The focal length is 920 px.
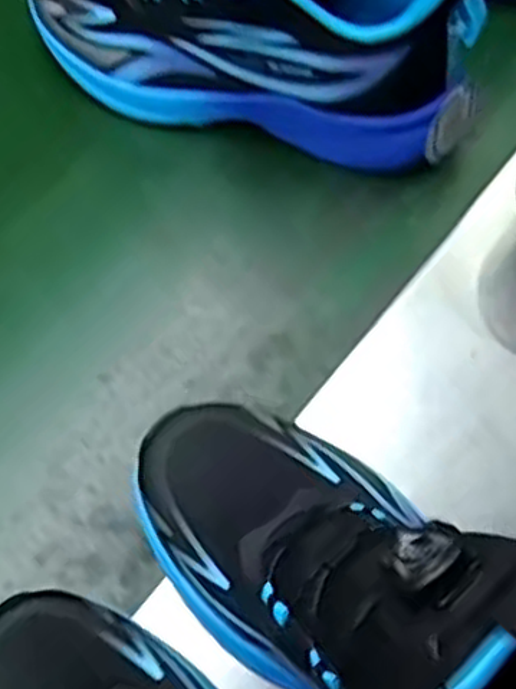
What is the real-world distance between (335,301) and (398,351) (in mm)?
49

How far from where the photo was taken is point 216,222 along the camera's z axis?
0.55 metres

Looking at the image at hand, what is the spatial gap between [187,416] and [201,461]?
0.03m

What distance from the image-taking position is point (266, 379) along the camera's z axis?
1.640ft

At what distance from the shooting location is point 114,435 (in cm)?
48.9

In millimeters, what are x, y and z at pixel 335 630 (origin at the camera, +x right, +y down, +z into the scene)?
(27, 98, 314)

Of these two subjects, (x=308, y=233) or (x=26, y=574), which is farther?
(x=308, y=233)

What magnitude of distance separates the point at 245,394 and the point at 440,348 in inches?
4.20

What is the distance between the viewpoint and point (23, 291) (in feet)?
1.77

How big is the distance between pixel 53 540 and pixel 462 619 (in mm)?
259

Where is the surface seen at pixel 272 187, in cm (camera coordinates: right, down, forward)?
(0.9, -9.4, 56.1)

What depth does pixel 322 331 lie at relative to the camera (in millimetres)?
509

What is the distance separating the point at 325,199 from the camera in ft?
1.83

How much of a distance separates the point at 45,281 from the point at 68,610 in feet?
0.74

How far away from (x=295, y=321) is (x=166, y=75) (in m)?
0.17

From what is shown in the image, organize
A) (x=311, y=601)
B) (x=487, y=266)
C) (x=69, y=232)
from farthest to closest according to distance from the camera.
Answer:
(x=69, y=232) > (x=487, y=266) > (x=311, y=601)

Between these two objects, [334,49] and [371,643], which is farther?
[334,49]

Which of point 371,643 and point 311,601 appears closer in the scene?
point 371,643

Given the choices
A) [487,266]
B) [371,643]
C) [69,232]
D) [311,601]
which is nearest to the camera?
[371,643]

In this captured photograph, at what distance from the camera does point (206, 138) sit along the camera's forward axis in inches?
22.77

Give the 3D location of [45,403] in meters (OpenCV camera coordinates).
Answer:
(-0.116, 0.032, 0.503)

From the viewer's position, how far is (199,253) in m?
0.54

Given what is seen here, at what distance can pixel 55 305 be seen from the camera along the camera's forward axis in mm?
534
